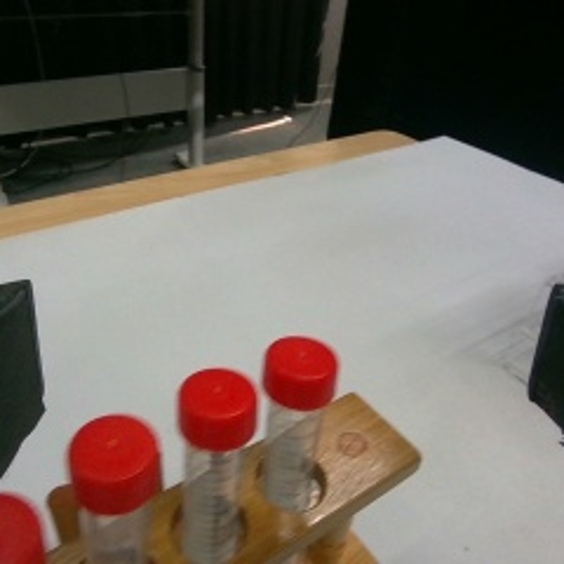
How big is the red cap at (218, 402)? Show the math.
Real size ≈ 2.0 cm
Edges: (218, 370), (218, 450)
Size in pixels = 450 − 370 = 80 px
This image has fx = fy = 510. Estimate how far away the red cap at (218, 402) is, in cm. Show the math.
Distance = focal length × real size ÷ size in pixels = 510 × 2.0 ÷ 80 = 12.8 cm
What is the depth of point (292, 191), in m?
0.532
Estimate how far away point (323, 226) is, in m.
0.474
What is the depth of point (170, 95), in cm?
188.2
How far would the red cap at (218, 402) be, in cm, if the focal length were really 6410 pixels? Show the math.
Distance = focal length × real size ÷ size in pixels = 6410 × 2.0 ÷ 80 = 160.2 cm
